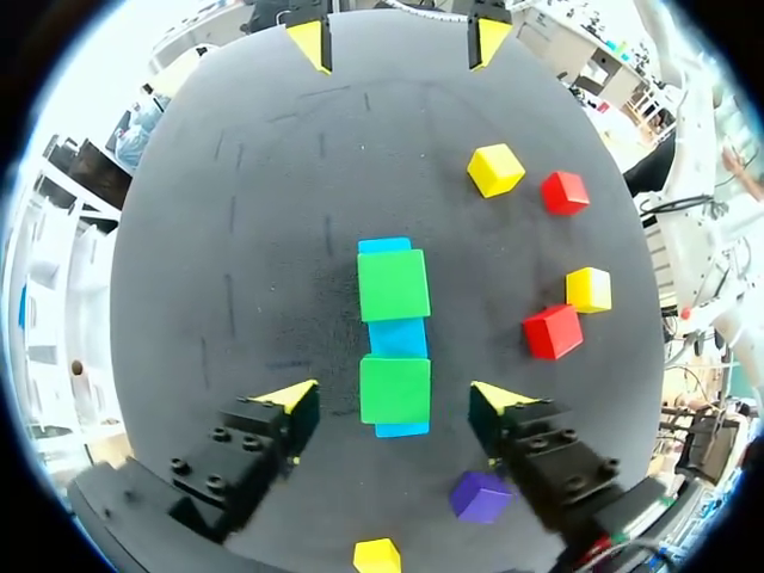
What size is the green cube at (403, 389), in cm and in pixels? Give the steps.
Physical size ~ 3.0 cm
Endpoints: (359, 389), (430, 389)
Size in pixels = 430 - 359 = 71 px
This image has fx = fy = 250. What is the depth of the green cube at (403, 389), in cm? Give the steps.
Distance = focal length * physical size / size in pixels = 250 * 3.0 / 71 = 10.6 cm
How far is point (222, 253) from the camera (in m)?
0.167
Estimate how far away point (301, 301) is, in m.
0.165
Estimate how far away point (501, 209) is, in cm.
18.5
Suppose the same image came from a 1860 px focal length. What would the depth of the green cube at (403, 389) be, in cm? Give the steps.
Distance = focal length * physical size / size in pixels = 1860 * 3.0 / 71 = 78.6 cm
